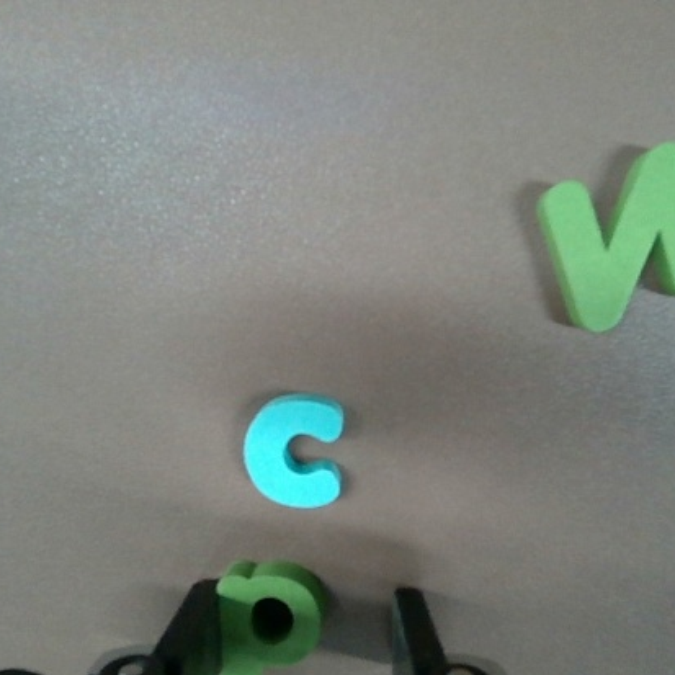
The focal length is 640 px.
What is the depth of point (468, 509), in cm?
14.9
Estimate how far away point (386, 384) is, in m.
0.143
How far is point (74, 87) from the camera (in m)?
0.132
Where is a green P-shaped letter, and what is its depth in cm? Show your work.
Pixel: (272, 600)
Endpoints: (221, 630), (320, 627)
Size in the image = sqrt((320 - 221)**2 + (630 - 627)**2) = 99 px
Physical size ~ 2.4 cm
Depth = focal length * physical size / size in the image = 640 * 2.4 / 99 = 15.5 cm
